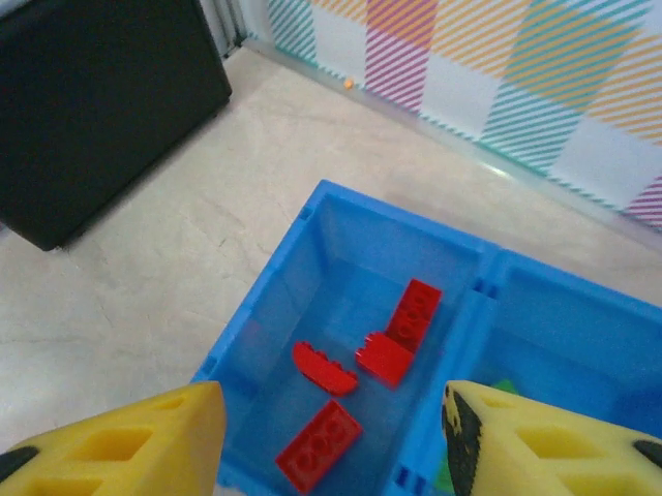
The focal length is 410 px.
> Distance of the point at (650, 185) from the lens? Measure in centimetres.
40.2 centimetres
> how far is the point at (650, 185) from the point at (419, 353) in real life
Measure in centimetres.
28.9 centimetres
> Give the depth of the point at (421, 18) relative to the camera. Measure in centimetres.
43.2 centimetres
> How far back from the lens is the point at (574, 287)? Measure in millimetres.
279 millimetres
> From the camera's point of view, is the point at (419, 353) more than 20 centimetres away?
yes
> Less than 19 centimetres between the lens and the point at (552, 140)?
no
